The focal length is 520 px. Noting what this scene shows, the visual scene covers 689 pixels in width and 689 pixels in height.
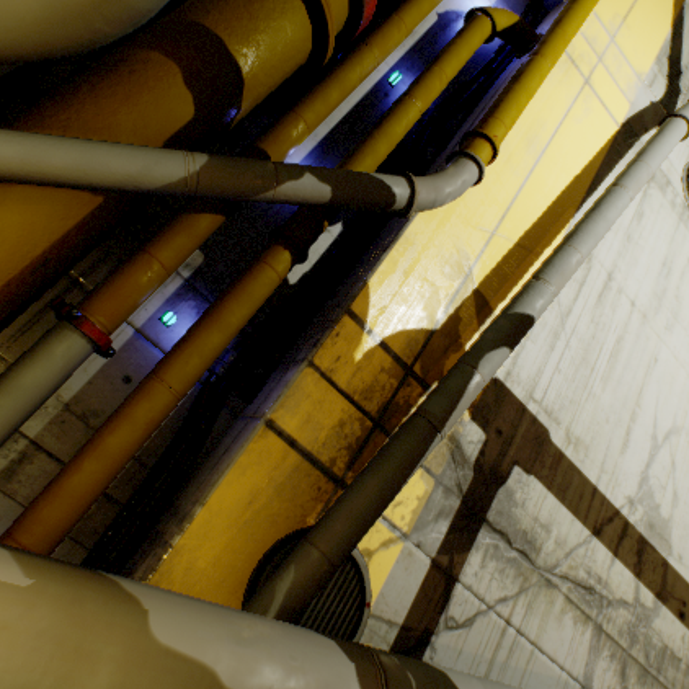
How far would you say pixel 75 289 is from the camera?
10.5 ft

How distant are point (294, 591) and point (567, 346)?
10.6ft

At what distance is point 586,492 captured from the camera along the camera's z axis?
463 cm

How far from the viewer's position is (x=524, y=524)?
4.23 metres

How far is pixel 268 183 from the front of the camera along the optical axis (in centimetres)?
299

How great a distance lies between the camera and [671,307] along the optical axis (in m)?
5.67

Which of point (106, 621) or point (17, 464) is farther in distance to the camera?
point (17, 464)

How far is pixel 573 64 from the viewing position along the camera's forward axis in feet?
17.5

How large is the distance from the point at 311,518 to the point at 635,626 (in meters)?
3.38

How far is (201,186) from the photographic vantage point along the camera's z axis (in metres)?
2.82

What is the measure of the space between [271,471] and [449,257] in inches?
84.6

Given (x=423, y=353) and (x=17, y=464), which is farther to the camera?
(x=423, y=353)

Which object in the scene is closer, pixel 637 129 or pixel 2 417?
pixel 2 417

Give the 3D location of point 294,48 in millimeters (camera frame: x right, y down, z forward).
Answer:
(-344, -2074, 3484)

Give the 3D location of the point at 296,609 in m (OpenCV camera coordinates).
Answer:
(-0.24, 1.33, 2.78)

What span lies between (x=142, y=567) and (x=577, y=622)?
136 inches

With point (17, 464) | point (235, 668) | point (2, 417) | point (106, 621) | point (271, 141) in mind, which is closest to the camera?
point (106, 621)

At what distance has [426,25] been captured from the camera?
16.2 ft

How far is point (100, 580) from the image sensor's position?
1.84 meters

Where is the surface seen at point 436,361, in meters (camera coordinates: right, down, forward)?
(0.70, 0.12, 3.97)

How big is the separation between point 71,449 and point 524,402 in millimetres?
3339

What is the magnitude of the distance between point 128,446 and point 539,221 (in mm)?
3897

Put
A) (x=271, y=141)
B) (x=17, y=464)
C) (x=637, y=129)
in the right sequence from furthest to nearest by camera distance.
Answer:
(x=637, y=129), (x=271, y=141), (x=17, y=464)
